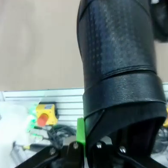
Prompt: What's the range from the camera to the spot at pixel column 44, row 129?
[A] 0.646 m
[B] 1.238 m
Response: A

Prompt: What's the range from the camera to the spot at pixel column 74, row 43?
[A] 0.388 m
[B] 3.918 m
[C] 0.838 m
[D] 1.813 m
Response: A

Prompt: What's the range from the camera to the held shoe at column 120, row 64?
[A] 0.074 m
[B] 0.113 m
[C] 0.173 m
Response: B

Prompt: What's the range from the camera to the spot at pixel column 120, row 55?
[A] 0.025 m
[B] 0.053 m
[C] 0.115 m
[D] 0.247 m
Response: C

